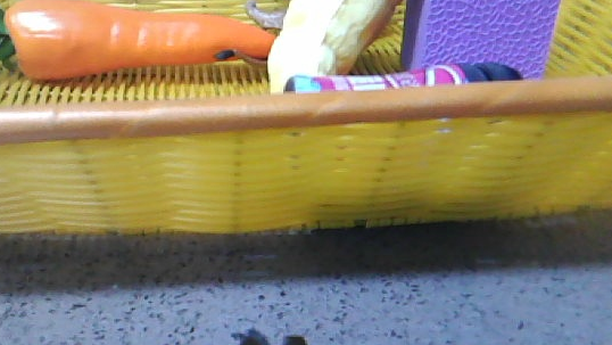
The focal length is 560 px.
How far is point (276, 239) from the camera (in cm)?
21.0
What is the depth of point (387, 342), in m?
0.17
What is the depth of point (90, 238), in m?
0.21
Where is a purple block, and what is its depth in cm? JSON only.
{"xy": [481, 15], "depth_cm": 26.5}
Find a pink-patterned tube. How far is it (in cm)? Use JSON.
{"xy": [402, 77], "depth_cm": 20.0}
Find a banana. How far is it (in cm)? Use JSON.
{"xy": [339, 15], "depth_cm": 27.3}
